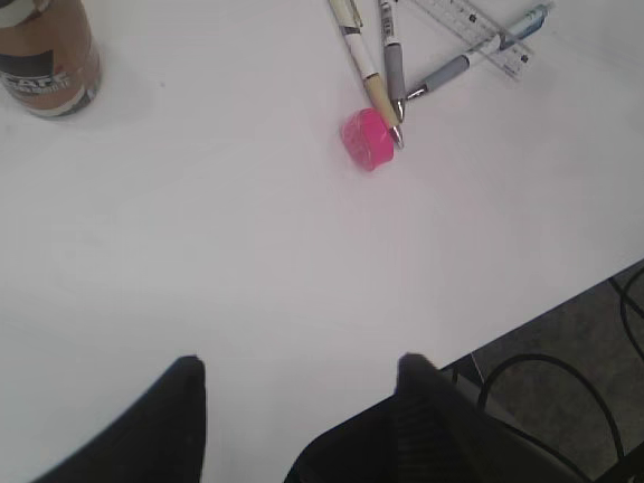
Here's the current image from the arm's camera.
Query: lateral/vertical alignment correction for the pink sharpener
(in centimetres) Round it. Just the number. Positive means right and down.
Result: 4, -1
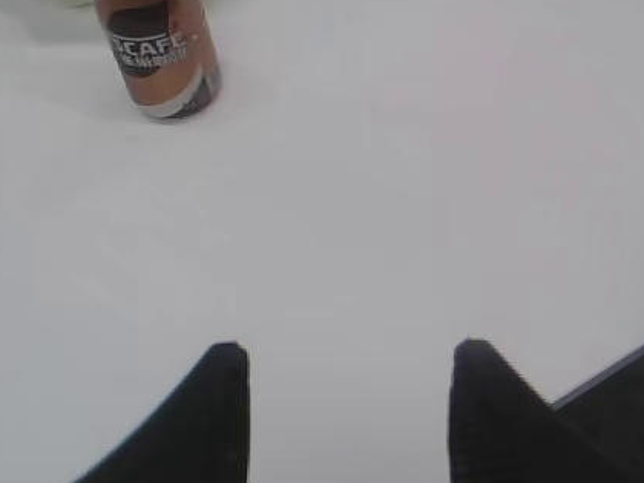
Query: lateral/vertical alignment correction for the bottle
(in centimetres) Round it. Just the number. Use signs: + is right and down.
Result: -10, -3
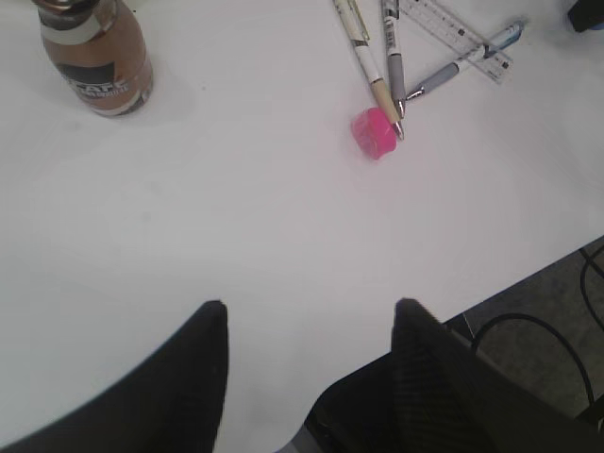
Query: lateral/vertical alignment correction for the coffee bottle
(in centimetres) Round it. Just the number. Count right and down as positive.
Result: -12, -7
